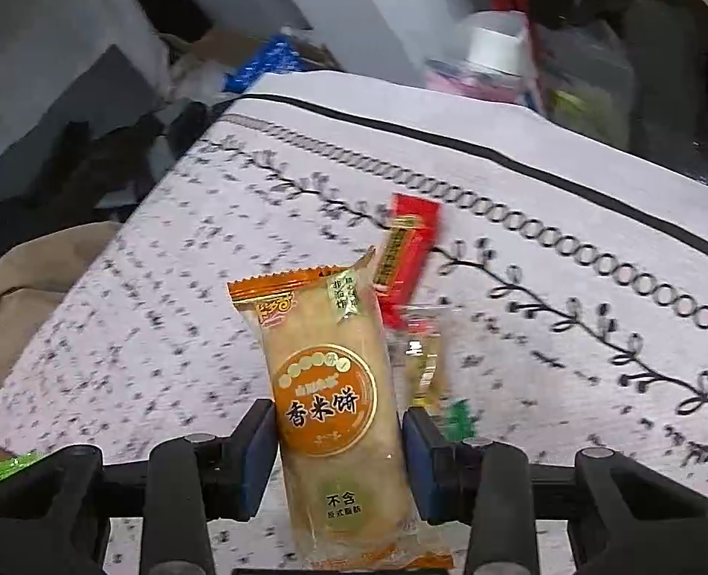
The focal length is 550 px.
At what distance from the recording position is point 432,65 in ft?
2.15

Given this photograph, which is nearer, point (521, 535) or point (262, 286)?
point (521, 535)

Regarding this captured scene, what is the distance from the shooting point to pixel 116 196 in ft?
4.52

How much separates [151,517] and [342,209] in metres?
0.30

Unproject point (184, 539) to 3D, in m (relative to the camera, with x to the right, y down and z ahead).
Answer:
(-0.022, 0.033, 0.064)

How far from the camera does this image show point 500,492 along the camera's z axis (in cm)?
7.9

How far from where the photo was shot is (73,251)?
0.88m

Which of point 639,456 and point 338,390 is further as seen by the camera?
point 639,456

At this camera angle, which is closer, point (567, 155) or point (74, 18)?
point (567, 155)

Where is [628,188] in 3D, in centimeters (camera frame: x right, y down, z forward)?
(13.7, -4.9, 25.1)

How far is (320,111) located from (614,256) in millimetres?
269

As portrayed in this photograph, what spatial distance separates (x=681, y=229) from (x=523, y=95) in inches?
19.46

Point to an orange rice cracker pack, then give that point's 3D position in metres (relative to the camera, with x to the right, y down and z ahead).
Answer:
(331, 395), at (-0.006, 0.027, 0.136)

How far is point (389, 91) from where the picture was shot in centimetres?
39.5

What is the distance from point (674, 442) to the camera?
0.19 meters

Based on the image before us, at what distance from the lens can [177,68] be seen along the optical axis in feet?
5.92

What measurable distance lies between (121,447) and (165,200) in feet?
0.75

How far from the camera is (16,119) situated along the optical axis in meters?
1.58
